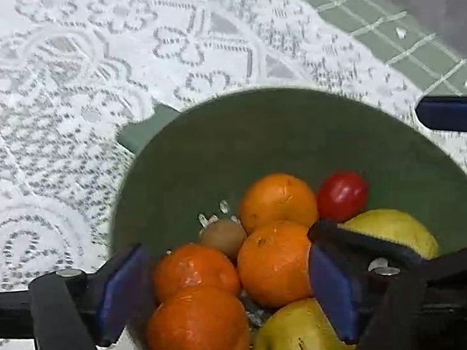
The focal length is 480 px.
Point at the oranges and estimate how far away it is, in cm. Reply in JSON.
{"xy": [276, 200], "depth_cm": 25.9}
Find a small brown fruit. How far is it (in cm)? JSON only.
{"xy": [225, 236], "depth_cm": 25.4}
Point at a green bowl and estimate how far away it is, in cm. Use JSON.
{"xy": [411, 159], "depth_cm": 26.2}
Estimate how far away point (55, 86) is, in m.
0.340
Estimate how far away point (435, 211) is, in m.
0.255
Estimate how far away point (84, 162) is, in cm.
30.1
